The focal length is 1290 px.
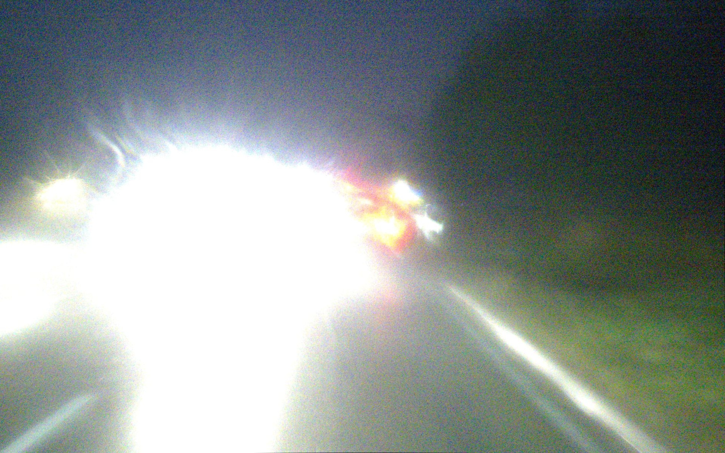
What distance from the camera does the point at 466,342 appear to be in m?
13.8

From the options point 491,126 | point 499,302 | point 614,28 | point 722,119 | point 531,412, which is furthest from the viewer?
point 491,126

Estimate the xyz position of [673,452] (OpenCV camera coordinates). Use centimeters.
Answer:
(178, 130, 735)

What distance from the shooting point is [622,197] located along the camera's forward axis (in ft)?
98.0

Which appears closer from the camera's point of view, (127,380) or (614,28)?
(127,380)

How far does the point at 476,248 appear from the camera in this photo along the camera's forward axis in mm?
29648

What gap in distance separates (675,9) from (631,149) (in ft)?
22.7

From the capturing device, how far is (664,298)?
15.6 m

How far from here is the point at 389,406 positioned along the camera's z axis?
30.8ft

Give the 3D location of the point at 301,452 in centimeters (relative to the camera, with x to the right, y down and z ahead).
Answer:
(-34, 136, 767)

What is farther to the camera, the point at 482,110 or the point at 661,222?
the point at 482,110

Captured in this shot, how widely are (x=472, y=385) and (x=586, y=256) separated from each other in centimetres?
1681

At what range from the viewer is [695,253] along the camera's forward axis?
23748 mm

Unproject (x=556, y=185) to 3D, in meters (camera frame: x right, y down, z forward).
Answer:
(5.03, -0.93, 33.16)

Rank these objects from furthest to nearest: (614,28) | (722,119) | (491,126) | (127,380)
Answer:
(491,126) > (614,28) > (722,119) > (127,380)

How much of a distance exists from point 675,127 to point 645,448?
2260 centimetres

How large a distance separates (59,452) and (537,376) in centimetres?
463

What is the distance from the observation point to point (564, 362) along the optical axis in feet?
37.6

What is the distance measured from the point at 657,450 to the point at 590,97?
21.8 metres

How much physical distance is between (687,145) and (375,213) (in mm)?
7854

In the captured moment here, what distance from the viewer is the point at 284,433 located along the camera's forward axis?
26.8 ft

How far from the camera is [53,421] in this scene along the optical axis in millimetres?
8637

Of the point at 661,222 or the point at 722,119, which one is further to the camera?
the point at 661,222
